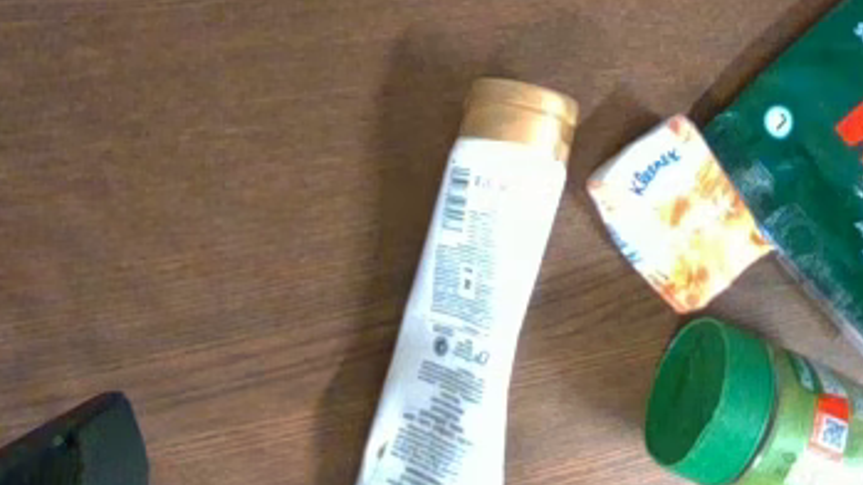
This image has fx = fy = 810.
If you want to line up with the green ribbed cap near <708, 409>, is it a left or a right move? Right
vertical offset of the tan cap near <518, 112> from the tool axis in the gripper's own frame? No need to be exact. Down 2 inches
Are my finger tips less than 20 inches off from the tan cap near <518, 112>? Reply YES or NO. YES
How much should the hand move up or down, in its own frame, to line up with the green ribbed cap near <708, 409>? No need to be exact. Down 6 inches
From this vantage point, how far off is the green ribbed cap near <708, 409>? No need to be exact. 12 inches
